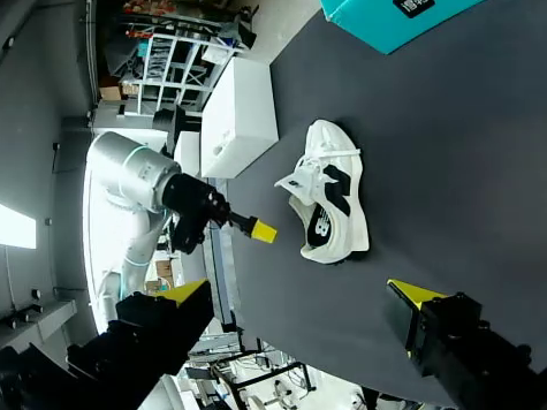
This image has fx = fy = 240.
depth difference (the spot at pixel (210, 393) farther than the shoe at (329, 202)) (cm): 336
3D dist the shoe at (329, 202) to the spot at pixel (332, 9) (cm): 34
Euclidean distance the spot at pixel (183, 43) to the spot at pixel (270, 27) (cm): 181
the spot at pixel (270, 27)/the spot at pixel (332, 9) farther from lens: spot at pixel (270, 27)
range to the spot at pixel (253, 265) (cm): 87
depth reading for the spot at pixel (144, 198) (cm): 35
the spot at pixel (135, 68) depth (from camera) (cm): 289
